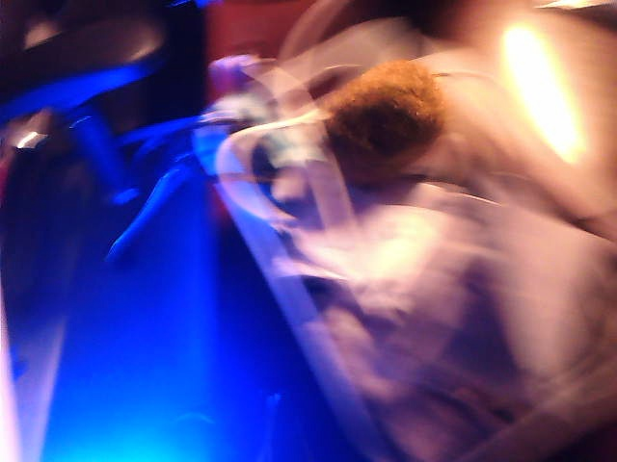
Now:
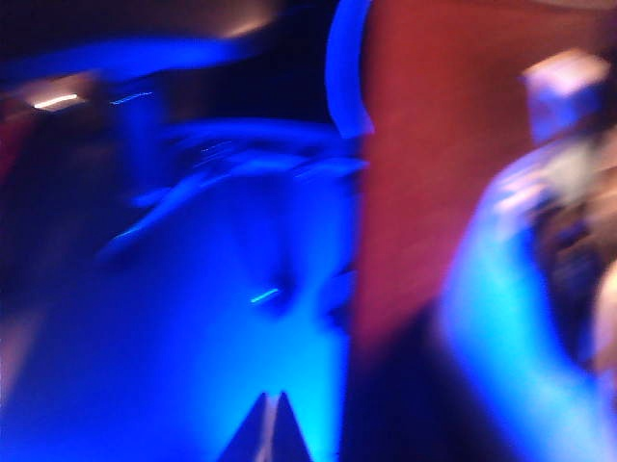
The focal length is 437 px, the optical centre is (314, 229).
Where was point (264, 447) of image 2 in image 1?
on the gripper
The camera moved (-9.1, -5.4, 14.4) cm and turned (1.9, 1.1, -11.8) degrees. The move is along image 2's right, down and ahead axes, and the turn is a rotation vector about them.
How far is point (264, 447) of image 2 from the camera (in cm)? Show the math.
In image 1: it moves with the camera, so can't triangulate
Depth ~ 8.1 cm
